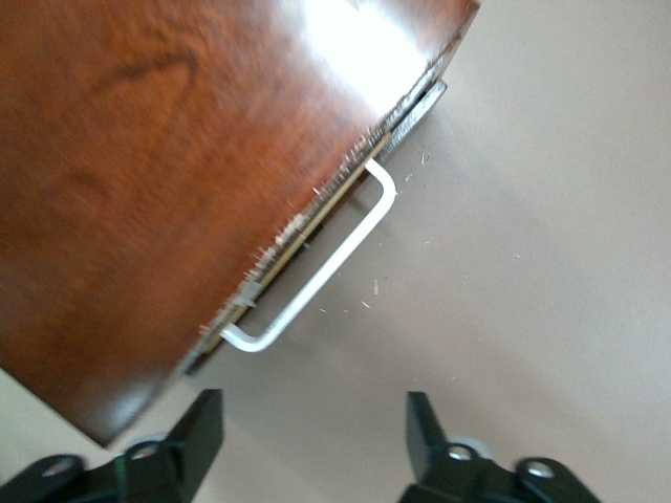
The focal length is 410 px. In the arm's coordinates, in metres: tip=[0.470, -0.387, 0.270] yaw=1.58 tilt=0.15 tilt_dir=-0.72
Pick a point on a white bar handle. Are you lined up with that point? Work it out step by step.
White bar handle: at (325, 274)
Going straight down, the gripper lands at: (355, 261)
Offset right in the image ≈ -0.015 m
Offset up in the image ≈ 0.017 m (as if seen from straight overhead; perspective puts the point's pixel below the landing spot)
Image right, in the arm's axes = (cos(yaw), sin(yaw)) = (cos(1.58), sin(1.58)) = (-0.009, 1.000)
Image up, in the arm's axes = (-sin(yaw), cos(yaw)) = (-1.000, -0.009)
Move = offset right × image right + offset up × image up = -0.015 × (-0.009, 1.000) + 0.017 × (-1.000, -0.009) = (-0.017, -0.015) m
Target = tip + move = (0.470, -0.387) + (-0.017, -0.015) = (0.453, -0.402) m
Distance to move = √((-0.017)² + (-0.015)²) = 0.023 m
Lined up (within 0.02 m)? 0.023 ≥ 0.02, so no
